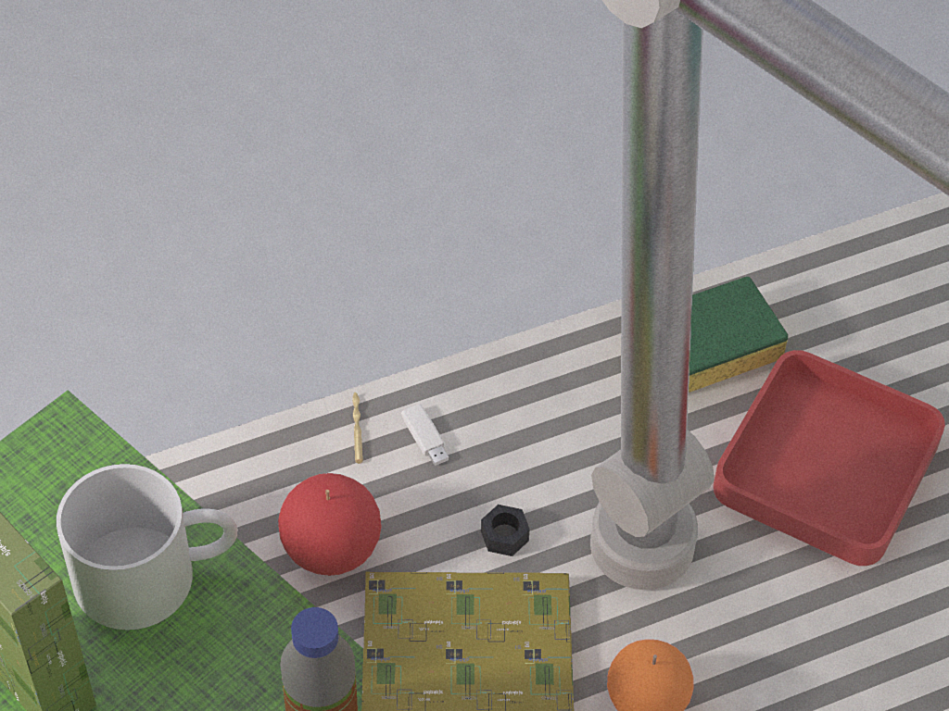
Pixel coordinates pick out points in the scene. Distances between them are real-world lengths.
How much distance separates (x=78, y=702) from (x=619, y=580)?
39.7 cm

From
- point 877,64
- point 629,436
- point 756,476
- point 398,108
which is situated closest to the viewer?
point 877,64

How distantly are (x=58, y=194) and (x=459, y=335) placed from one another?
0.62 meters

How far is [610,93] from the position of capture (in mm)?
3134

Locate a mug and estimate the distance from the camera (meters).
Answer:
[128, 533], 1.566 meters

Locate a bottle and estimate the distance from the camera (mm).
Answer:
(318, 666), 1360 mm

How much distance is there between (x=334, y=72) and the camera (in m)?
3.15

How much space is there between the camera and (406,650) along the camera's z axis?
1502mm

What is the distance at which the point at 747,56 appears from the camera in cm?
113.7

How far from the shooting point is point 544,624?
59.70 inches

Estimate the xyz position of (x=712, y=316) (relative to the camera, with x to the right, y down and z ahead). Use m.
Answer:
(0.188, -0.031, 1.664)

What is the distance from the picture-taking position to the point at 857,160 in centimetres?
306.3

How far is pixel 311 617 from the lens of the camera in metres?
1.35

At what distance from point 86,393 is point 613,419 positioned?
1.31m

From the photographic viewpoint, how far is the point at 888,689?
1.50m

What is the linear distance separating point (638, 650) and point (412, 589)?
17.8 cm

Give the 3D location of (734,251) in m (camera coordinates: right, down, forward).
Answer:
(0.365, -0.146, 2.957)

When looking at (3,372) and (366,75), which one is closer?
(3,372)

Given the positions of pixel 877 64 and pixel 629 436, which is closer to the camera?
pixel 877 64
